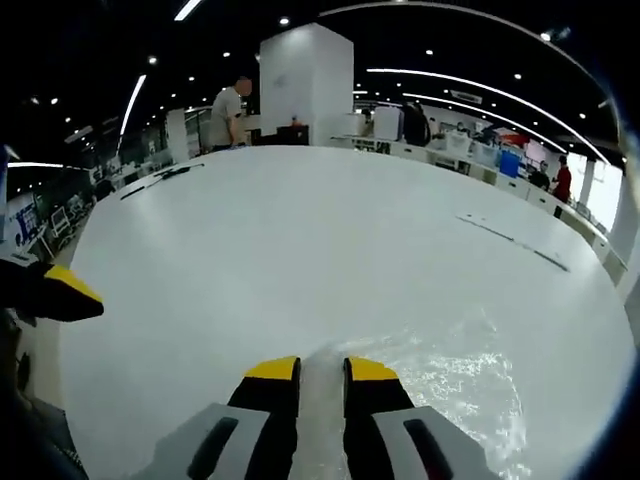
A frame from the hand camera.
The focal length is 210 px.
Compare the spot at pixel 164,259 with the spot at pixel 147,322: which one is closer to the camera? the spot at pixel 147,322
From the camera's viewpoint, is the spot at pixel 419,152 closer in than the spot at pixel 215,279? nope
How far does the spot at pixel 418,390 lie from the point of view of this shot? 3.9 inches
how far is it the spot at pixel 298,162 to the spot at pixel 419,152 64.8 inches
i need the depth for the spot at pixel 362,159 28.9 inches
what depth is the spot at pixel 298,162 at 26.3 inches
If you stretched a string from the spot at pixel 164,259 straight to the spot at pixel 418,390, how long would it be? 11.5 inches
